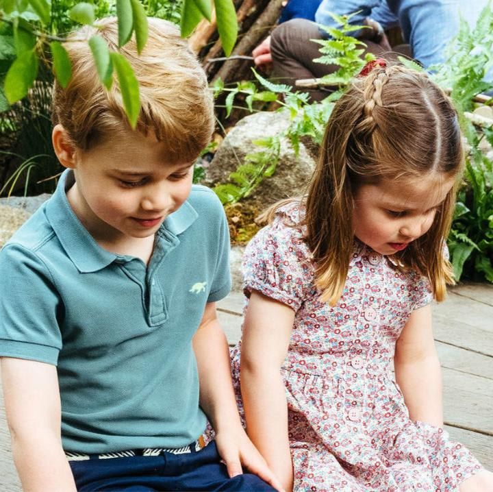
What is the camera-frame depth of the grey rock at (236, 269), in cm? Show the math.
Opposite edges: (237, 246), (234, 292)
True span across the view ~ 19.8 cm
Apparent span = sqrt((237 - 234)**2 + (292 - 246)**2) = 46 px
Focal length ~ 800 px
Distance = focal length * true span / apparent span = 800 * 19.8 / 46 = 344.3 cm
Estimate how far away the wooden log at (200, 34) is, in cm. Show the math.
Opposite edges: (215, 11), (191, 48)
True span across the view ~ 29.5 cm
Apparent span = sqrt((215 - 191)**2 + (48 - 11)**2) = 44 px
Distance = focal length * true span / apparent span = 800 * 29.5 / 44 = 536.4 cm
